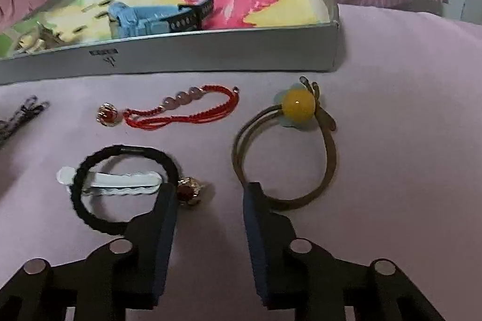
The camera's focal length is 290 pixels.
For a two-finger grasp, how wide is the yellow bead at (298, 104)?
It's about 0.018 meters across.
